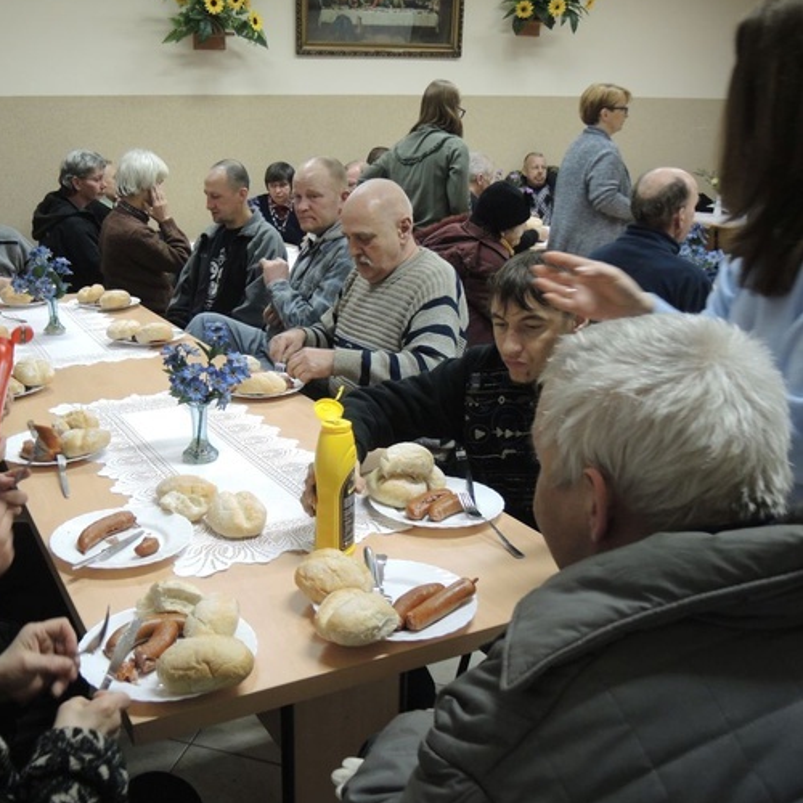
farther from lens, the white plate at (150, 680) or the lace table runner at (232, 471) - The lace table runner
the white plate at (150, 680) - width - 0.2 m
